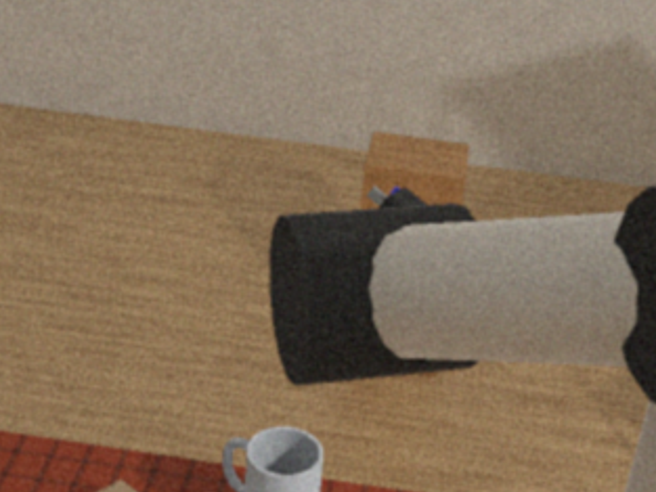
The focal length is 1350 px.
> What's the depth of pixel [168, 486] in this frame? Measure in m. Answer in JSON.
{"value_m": 1.35}
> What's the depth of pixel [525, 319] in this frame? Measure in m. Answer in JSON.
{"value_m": 0.70}
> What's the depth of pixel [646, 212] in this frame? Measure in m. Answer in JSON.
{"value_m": 0.63}
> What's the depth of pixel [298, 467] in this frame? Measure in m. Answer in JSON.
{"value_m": 1.30}
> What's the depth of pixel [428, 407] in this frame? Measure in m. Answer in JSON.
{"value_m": 2.78}
